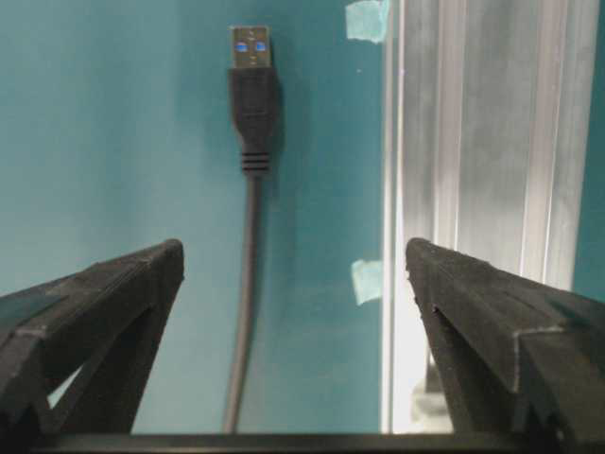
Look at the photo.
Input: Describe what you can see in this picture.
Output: Between two dark gripper fingers, a black USB cable lies on a teal surface beside silvery metal rails and small pale patches.
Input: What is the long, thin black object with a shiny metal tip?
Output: A USB cable
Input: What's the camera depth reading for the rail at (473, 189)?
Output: 19.5 cm.
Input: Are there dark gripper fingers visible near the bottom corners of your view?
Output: Yes, a dark finger is visible at each lower side.
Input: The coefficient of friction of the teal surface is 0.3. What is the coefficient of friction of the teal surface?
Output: 0.3
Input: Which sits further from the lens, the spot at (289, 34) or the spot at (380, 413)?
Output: The spot at (380, 413).
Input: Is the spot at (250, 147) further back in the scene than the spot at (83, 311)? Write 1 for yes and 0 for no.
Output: 1
